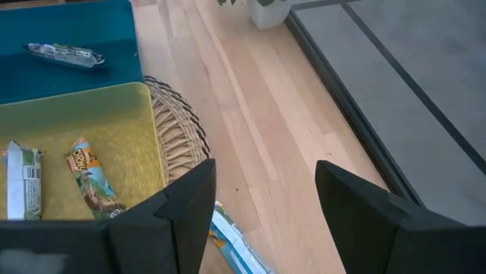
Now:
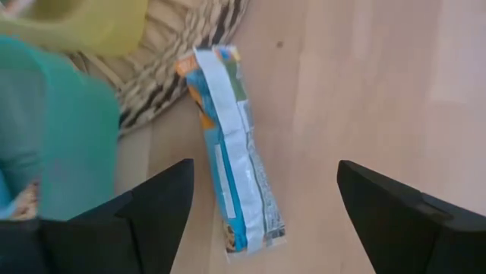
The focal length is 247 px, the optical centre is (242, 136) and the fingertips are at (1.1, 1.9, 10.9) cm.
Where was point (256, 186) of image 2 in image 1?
[258, 263]
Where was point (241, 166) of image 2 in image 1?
[246, 255]
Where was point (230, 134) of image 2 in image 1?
[234, 242]
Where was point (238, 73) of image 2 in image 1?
[225, 211]
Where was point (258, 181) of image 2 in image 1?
[258, 260]
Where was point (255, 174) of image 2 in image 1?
[255, 257]
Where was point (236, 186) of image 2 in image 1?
[249, 268]
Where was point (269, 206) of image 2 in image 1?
[270, 272]
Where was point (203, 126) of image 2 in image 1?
[219, 246]
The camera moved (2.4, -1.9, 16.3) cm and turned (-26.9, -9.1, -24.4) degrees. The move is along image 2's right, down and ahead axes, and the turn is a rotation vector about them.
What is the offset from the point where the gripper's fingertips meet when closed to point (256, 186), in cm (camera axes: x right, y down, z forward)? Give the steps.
Match in image 1: (258, 263)
Lens distortion: small
With the camera's turn undone = (258, 263) rotated by (26.9, 9.1, 24.4) degrees = (268, 144)
Parallax in y = 144 - 186 = -42 px
Pixels from centre = 144 - 136 = 8 px
Depth = (focal length · move down - pixels from centre · move ahead) / parallax = (247 · (-1.9) - 8 · 16.3) / (-42) = (-469.3 - 130.4) / (-42) = -599.7 / (-42) = 14.3 cm
Right of the camera = (x - centre x) · depth / focal length = (256 - 242) · 14.3 / 247 = 0.8 cm
Down from the camera = (y - centre y) · depth / focal length = (186 - 136) · 14.3 / 247 = 2.9 cm
Offset = (right, down, depth) - fingertips = (0.8, 2.9, 14.3) - (1.1, 1.9, 10.9) = (-0.3, 1.0, 3.4) cm
Between the fingers? no
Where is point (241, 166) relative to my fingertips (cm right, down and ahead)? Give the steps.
Match in image 1: (246, 255)
Lens distortion: small
With the camera's turn undone = (246, 255) rotated by (26.9, 9.1, 24.4) degrees = (261, 134)
Parallax in y = 134 - 166 = -32 px
Pixels from centre = 134 - 136 = -2 px
Depth = (focal length · move down - pixels from centre · move ahead) / parallax = (247 · (-1.9) - (-2) · 16.3) / (-32) = (-469.3 - (-32.6)) / (-32) = -436.7 / (-32) = 13.6 cm
Right of the camera = (x - centre x) · depth / focal length = (241 - 242) · 13.6 / 247 = -0.1 cm
Down from the camera = (y - centre y) · depth / focal length = (166 - 136) · 13.6 / 247 = 1.7 cm
Offset = (right, down, depth) - fingertips = (-0.1, 1.7, 13.6) - (1.1, 1.9, 10.9) = (-1.2, -0.2, 2.7) cm
Between the fingers? no
